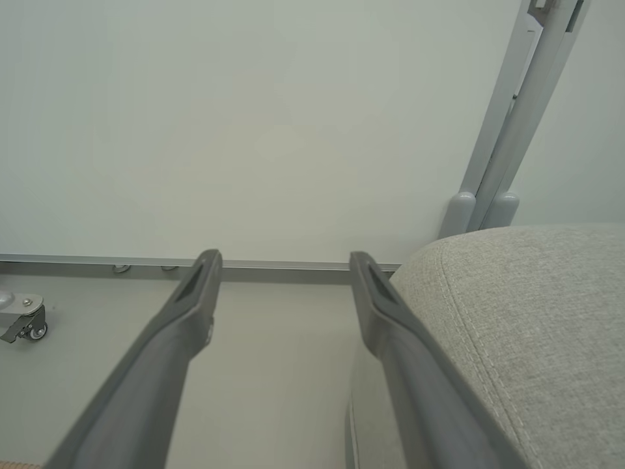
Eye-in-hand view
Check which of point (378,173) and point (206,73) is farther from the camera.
The farther one is point (378,173).
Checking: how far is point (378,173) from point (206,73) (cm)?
Roughly 29.0cm in a straight line.
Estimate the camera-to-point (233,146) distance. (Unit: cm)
The camera is 47.2cm from point (233,146).
